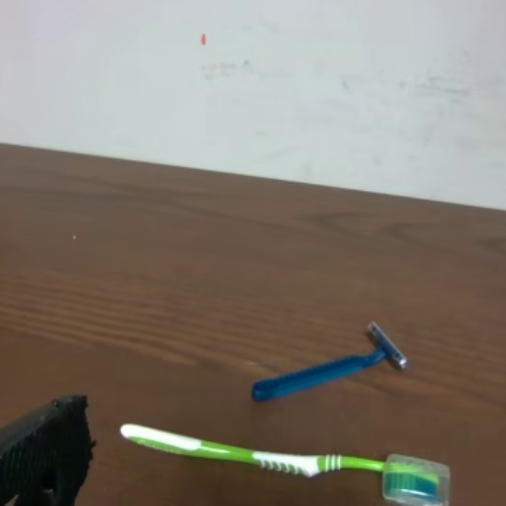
Operator: What side-to-side motion aligns the claw with the green toothbrush in m? A rough figure will do.
Robot: right 0.07
Operator: Is the green toothbrush higher or lower than the gripper's aim point in the wrist camera, and by what distance in m? A rough figure will do.
Robot: down 0.15
Operator: Would you say the blue razor is less than 0.4 metres from the gripper's fingertips? True or false?
Robot: True
Operator: How far does the TCP still need to travel forward to reach the level of the green toothbrush in m? A rough figure will do. Number only.
Robot: 0.10
